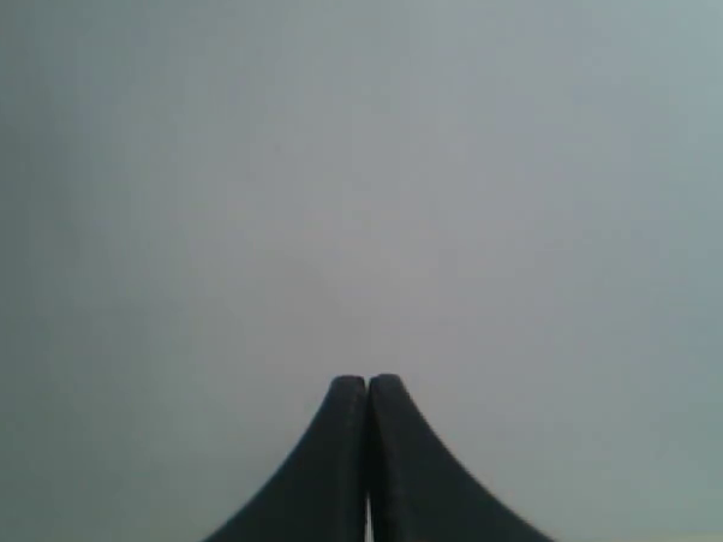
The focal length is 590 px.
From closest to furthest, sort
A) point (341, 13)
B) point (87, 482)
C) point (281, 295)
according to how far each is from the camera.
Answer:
point (341, 13)
point (281, 295)
point (87, 482)

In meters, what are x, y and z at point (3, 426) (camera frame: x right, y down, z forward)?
(-0.455, 0.196, 0.763)

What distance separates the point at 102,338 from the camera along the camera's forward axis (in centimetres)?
71.9

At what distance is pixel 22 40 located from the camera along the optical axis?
2.071 feet

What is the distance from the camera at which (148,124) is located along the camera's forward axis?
642 millimetres

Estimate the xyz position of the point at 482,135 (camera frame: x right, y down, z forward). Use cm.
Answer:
(12.6, -14.2, 61.8)

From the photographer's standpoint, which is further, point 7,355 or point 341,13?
point 7,355

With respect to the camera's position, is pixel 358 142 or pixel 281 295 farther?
pixel 281 295

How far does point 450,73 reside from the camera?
0.606 meters

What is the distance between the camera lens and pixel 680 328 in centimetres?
64.8

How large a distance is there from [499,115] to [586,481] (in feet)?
1.417

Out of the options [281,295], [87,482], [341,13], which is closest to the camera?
[341,13]

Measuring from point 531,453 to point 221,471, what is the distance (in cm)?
37.8

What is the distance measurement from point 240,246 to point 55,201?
8.45 inches

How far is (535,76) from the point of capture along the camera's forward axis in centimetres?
59.9

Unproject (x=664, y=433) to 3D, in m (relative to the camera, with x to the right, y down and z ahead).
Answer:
(0.341, 0.182, 0.679)

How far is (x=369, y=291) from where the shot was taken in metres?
0.674

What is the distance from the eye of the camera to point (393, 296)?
0.673 metres

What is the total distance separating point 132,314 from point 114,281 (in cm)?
4.4

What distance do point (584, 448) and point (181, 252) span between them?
0.515 meters

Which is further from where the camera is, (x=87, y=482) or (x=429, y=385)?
(x=87, y=482)

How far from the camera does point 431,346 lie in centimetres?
68.3

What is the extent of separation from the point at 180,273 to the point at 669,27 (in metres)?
0.575
